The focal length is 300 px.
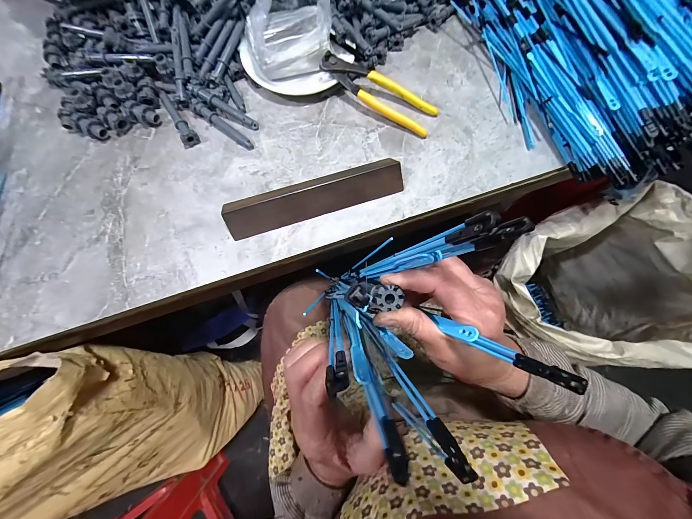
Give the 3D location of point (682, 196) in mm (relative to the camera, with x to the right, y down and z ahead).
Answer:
(628, -117, 553)

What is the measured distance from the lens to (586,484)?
0.176 meters

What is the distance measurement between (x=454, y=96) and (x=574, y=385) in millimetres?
406

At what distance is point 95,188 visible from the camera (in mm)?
371

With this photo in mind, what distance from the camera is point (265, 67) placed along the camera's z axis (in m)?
0.380

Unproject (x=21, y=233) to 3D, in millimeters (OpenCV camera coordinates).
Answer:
(-383, -31, 350)

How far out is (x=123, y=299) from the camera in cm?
33.4

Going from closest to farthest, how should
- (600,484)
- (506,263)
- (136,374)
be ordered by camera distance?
(600,484)
(136,374)
(506,263)

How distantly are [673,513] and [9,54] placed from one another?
2.728 feet

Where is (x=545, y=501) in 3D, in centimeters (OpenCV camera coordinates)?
(11.8, 14.3, 17.6)

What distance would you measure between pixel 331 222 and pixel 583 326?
3.336ft

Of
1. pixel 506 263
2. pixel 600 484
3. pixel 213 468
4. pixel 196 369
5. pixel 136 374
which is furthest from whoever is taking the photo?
pixel 213 468

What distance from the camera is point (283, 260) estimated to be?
355 millimetres

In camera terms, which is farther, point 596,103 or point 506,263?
point 506,263

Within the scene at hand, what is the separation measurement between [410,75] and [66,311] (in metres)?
0.528

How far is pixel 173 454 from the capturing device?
0.619 meters

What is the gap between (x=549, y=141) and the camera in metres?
0.402

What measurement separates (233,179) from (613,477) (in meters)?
0.428

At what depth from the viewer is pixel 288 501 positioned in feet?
0.897

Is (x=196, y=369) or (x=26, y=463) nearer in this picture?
(x=26, y=463)

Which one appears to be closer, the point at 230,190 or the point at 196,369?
the point at 230,190

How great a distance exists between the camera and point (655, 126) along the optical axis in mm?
325

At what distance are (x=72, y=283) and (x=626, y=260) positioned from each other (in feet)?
3.548
